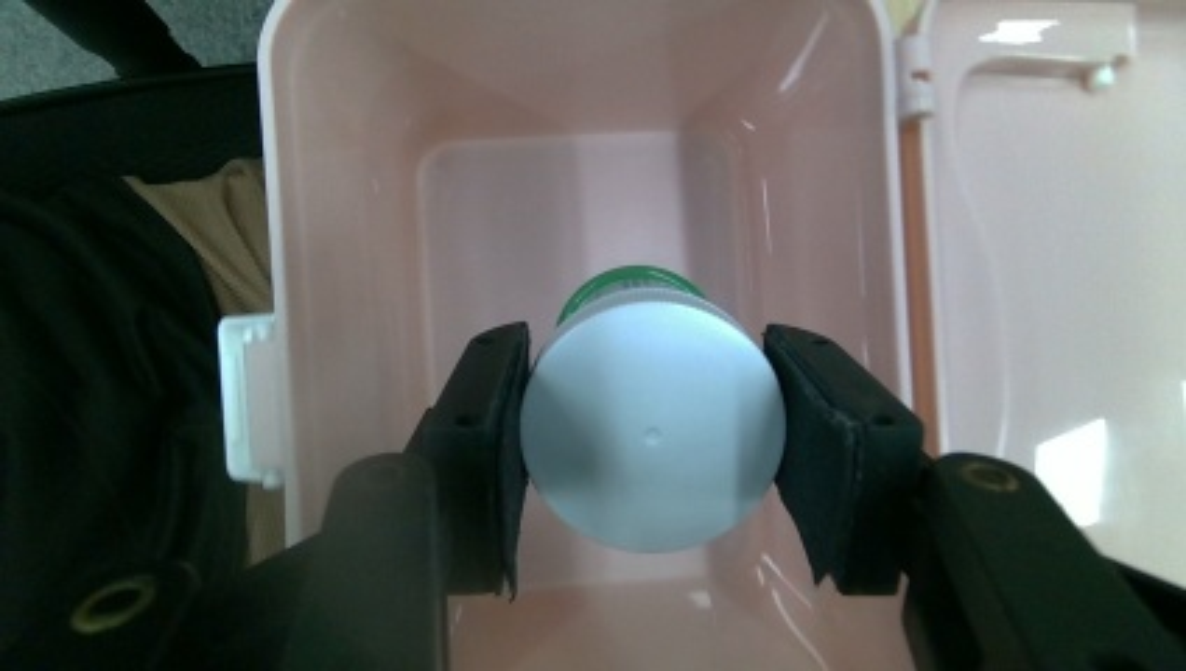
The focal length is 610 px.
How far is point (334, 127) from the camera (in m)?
0.185
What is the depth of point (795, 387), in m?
0.087
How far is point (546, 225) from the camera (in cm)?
27.7
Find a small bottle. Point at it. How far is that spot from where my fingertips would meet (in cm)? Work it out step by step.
Where the fingertips would meet: pixel (640, 370), depth: about 11.2 cm
Small bottle: pixel (653, 398), depth: about 8.8 cm
Ahead = object depth - fingertip depth = 8.8 - 11.2 = -2.4 cm
Right of the fingertips: about 0.0 cm
Down from the fingertips: about 0.3 cm
Total distance = sqrt(ahead^2 + right^2 + down^2) = sqrt((-2.4)^2 + 0.0^2 + 0.3^2) = 2.4 cm
